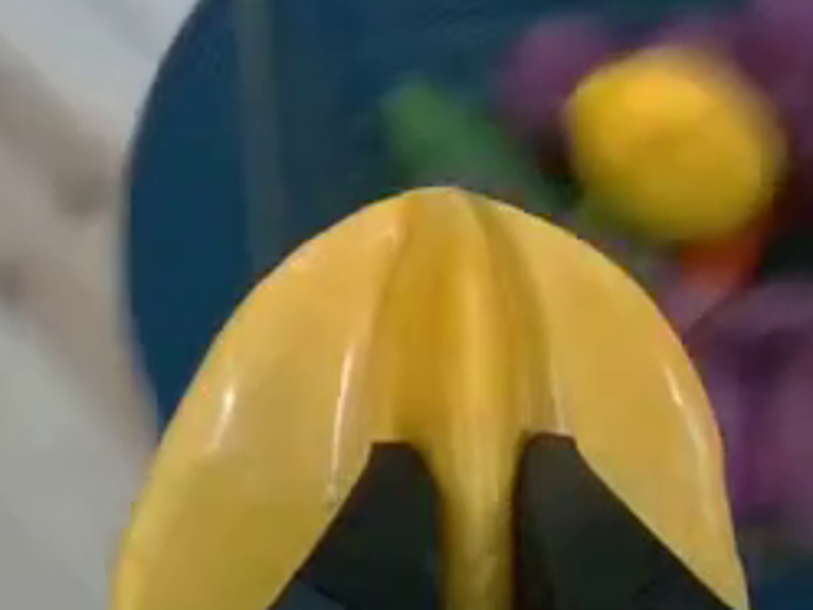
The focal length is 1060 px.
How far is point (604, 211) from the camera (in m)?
0.349
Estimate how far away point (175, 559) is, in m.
0.111
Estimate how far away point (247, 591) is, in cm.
10.8
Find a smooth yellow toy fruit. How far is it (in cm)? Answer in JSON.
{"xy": [676, 136], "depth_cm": 32.5}
